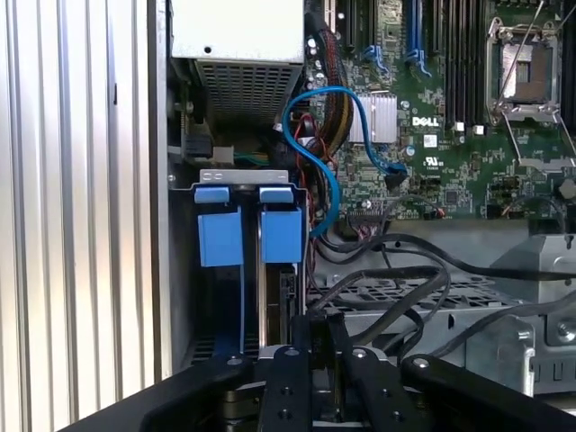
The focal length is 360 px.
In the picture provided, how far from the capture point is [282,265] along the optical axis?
0.187 m

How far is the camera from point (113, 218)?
0.308 meters

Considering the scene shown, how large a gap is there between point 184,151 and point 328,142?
0.117m

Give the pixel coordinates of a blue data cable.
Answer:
[334, 192]

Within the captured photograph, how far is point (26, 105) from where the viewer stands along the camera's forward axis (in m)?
0.293

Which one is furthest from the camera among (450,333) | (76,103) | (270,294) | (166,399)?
(76,103)

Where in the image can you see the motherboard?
[450,136]

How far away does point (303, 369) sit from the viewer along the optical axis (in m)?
0.100

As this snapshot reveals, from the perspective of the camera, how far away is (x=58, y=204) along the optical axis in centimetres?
30.1

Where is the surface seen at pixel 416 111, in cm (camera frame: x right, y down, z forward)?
(12.0, -10.2, 33.1)

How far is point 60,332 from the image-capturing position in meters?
0.304

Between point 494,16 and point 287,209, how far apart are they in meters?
0.315

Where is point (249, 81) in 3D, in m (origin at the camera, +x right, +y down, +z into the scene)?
(-0.021, -0.076, 0.195)

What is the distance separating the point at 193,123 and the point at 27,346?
0.254m

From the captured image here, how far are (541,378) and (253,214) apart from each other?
0.842 feet

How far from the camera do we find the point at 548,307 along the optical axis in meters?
0.229

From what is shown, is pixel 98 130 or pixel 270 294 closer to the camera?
pixel 270 294

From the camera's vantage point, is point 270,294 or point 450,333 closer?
point 270,294

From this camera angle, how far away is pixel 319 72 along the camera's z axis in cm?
28.8
